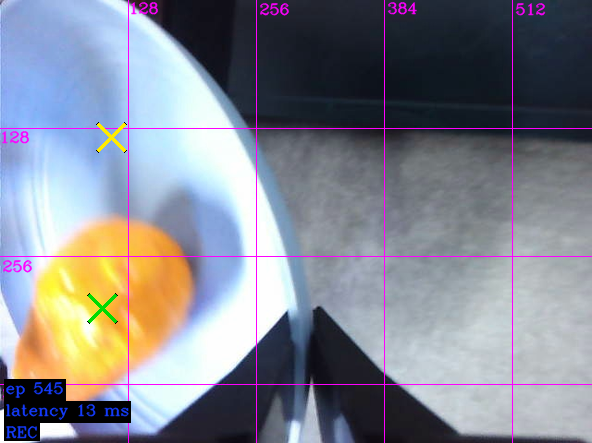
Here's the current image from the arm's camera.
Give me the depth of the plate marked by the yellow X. 150 millimeters.
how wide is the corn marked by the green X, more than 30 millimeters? Yes.
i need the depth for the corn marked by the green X 135 millimeters.
